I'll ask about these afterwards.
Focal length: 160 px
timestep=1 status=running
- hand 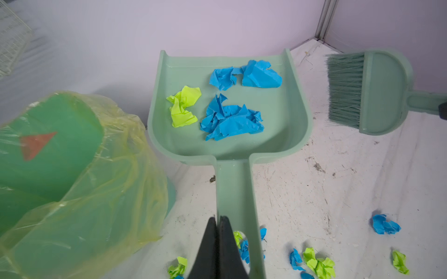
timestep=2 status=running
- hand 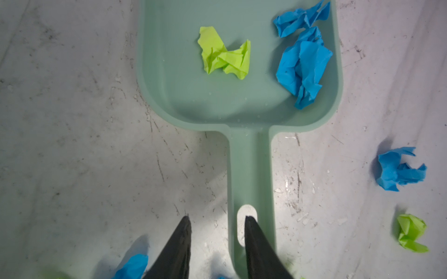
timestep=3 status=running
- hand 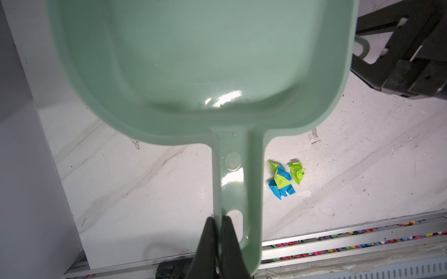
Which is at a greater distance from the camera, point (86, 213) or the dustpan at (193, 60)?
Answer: point (86, 213)
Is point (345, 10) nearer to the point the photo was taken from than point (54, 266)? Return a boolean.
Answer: true
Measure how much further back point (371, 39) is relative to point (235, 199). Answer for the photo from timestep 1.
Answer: approx. 41.9 cm
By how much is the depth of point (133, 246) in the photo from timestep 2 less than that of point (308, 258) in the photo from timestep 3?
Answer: 20.9 cm
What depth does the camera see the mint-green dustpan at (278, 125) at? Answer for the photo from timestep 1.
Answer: approx. 15.8 cm
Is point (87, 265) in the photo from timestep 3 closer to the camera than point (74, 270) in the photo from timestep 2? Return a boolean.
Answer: false
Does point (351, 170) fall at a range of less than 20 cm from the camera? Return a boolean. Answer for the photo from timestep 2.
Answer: true
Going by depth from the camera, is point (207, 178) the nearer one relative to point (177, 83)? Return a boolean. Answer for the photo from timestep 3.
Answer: false
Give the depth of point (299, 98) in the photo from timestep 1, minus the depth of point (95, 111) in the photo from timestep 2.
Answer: 2.6 cm
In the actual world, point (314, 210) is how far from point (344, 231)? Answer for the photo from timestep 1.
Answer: approx. 5.8 cm
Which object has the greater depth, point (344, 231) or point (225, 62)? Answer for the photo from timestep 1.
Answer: point (344, 231)
